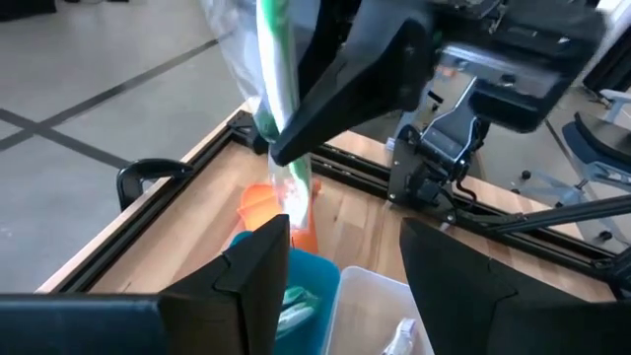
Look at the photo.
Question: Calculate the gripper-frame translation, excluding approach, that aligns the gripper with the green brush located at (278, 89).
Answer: Left 0.03 meters / up 0.05 meters

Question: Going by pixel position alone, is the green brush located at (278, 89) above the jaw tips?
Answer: Yes

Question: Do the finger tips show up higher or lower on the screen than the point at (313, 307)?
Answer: Higher

